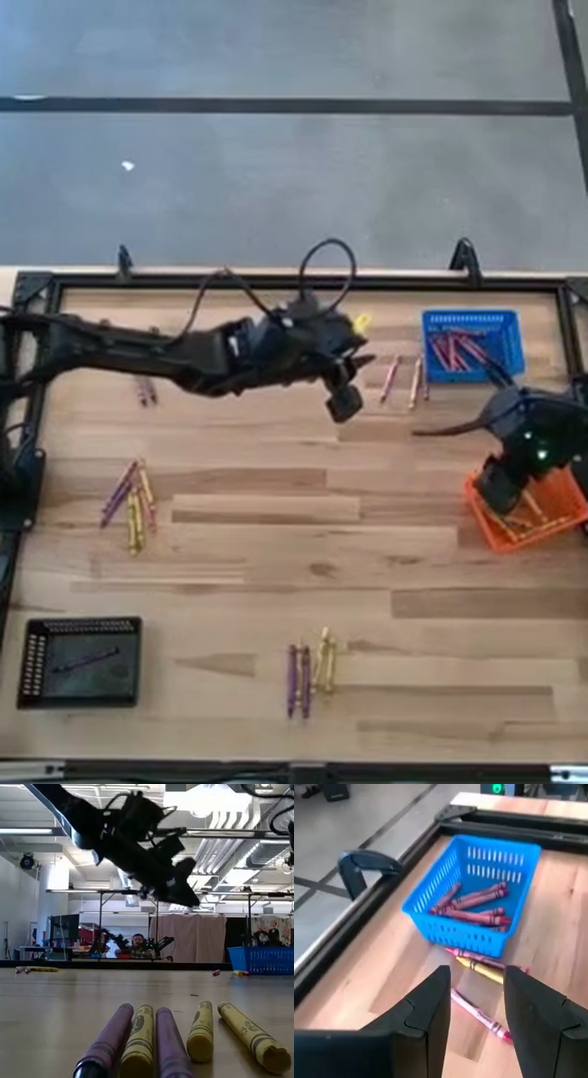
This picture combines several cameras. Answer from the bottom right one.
Input: fingertips to the blue basket at (438, 918) under 100 millimeters?
A) No B) Yes
Output: A)
